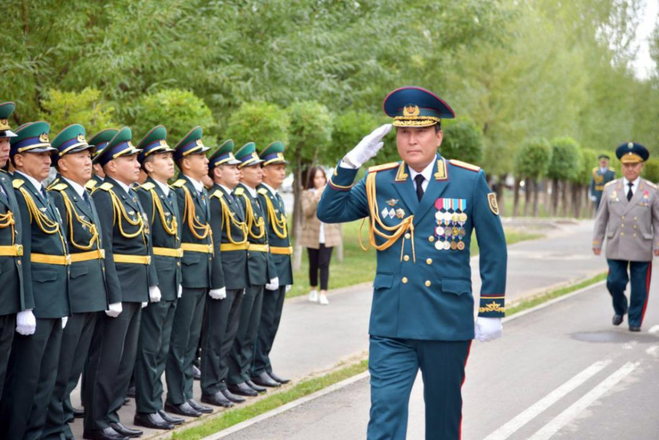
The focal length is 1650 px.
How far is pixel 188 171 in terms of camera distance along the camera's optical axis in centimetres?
1370

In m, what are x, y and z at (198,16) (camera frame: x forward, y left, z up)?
(26.80, 2.13, 3.30)

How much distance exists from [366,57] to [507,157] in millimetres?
33705

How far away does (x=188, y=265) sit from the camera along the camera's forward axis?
524 inches

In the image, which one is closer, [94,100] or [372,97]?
[94,100]

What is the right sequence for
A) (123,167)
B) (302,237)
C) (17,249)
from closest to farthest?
(17,249), (123,167), (302,237)

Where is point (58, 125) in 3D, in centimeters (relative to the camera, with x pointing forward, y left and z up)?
(1907, 312, 110)

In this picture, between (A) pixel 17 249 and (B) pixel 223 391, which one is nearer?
(A) pixel 17 249

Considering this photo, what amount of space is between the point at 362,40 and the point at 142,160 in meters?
24.9

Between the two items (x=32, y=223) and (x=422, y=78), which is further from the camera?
(x=422, y=78)

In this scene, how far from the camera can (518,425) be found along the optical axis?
42.0 ft

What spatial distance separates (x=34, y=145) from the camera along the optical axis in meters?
10.7

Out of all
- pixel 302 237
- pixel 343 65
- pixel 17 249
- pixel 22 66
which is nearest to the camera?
pixel 17 249

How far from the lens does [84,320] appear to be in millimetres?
11305

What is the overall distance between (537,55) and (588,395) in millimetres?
58061

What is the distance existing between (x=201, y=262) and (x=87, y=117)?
597cm

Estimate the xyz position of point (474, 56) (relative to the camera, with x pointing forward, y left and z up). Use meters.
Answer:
(64.79, -5.67, 6.41)

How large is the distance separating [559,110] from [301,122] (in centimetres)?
4989

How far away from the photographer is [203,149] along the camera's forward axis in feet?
44.8

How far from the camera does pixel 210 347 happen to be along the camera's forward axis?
1383 cm

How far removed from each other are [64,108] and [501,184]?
59765 mm

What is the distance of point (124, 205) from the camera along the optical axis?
12101mm

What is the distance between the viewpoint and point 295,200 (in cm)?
3887
